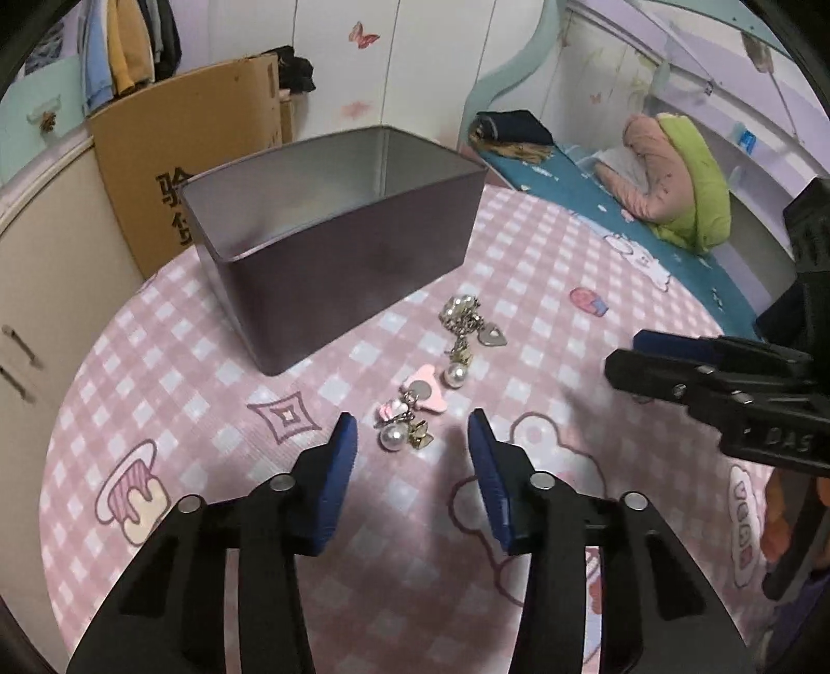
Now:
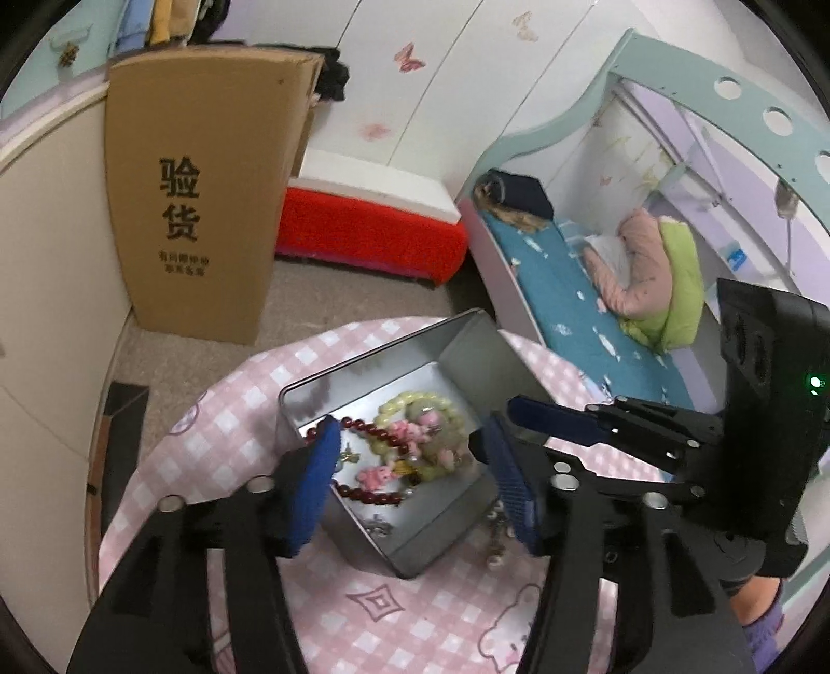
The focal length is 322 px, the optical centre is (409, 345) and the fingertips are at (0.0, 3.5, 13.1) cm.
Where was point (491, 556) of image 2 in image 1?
[453, 365]
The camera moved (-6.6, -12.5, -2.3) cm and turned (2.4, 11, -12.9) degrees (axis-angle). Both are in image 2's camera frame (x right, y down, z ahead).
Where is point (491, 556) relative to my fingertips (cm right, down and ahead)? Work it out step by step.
In image 1: (453, 365)
Lens distortion: too large to triangulate
Estimated depth ≈ 17.6 cm
Right of the camera ≈ 5.5 cm
Down from the camera ≈ 14.1 cm
From the fingertips = (right, down, depth) - fingertips = (5.5, 14.1, 17.6) - (0.0, 3.5, 13.1) = (5.5, 10.6, 4.5) cm
Would the fingertips close on that exact spot? no
